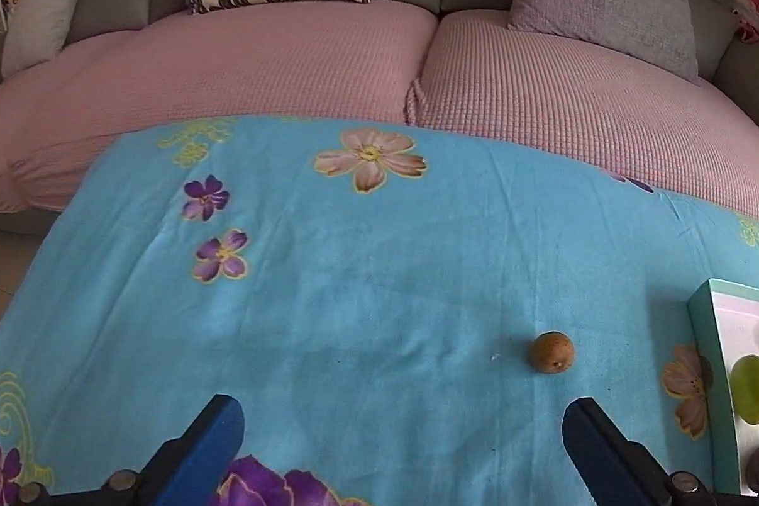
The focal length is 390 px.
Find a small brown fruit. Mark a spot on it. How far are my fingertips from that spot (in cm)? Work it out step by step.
Where the fingertips would meet: pixel (399, 386), depth ~ 13.1 cm
Small brown fruit: pixel (552, 352), depth ~ 20.1 cm
Forward = object depth - fingertip depth = 20.1 - 13.1 = 7.0 cm
Right of the fingertips ~ 8.5 cm
Down from the fingertips ~ 0.2 cm
Straight-line distance = sqrt(forward**2 + right**2 + down**2) = sqrt(7.0**2 + 8.5**2 + 0.2**2) = 11.0 cm
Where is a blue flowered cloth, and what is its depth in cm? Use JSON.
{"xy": [368, 296], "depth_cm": 23.1}
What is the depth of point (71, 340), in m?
0.189
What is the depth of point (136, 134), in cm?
32.2
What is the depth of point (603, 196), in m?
0.298
